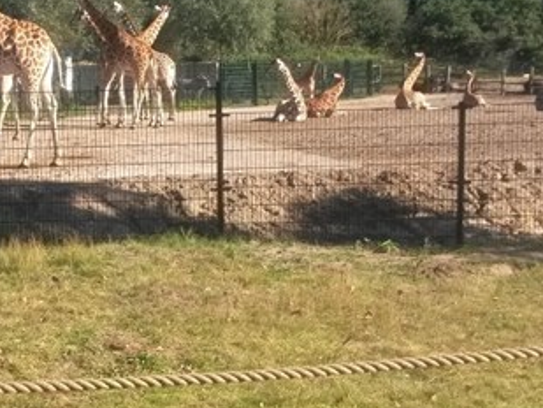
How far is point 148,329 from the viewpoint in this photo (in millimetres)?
8955

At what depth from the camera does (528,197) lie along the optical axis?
1527 cm

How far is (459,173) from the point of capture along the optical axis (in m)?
13.2

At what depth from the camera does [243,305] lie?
975 centimetres

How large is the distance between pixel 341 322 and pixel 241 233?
4243 millimetres

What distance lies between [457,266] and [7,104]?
29.3 feet

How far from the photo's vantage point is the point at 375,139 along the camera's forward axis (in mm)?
20405

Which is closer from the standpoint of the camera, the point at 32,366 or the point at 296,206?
the point at 32,366

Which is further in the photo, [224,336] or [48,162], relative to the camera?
[48,162]

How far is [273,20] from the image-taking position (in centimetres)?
5102

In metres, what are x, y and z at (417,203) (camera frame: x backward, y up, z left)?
(-14.57, 0.01, -1.55)

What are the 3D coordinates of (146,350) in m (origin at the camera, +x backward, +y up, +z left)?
(-8.42, -0.93, 0.79)

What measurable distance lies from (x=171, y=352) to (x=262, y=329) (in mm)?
870

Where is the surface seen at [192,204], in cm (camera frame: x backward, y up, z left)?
(-1420, -1, 84)

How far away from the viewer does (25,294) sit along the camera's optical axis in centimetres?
995

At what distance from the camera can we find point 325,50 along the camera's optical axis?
2081 inches

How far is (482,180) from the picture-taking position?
1536 cm

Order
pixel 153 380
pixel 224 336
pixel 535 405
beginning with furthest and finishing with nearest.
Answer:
1. pixel 224 336
2. pixel 535 405
3. pixel 153 380

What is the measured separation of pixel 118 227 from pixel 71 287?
3.44 m

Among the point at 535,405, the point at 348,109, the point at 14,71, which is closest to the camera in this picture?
the point at 535,405

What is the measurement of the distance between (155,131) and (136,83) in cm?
264

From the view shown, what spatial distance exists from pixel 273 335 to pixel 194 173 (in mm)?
6469
